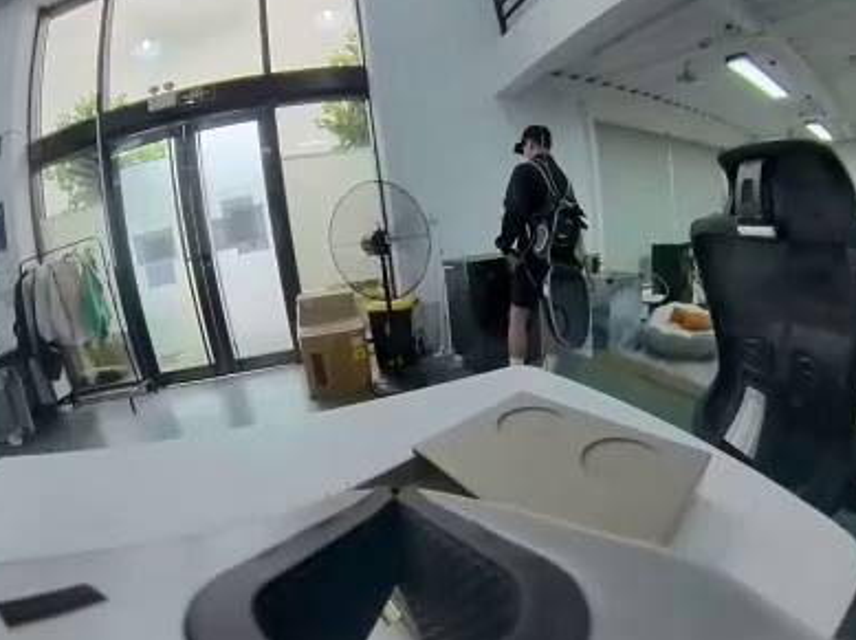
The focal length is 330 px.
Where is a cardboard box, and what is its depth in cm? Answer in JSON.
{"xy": [335, 350], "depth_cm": 234.3}
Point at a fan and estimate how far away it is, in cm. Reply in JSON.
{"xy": [379, 236], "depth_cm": 208.8}
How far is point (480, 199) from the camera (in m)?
2.87
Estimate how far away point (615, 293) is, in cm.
267.8
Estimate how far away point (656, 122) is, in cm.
309.4
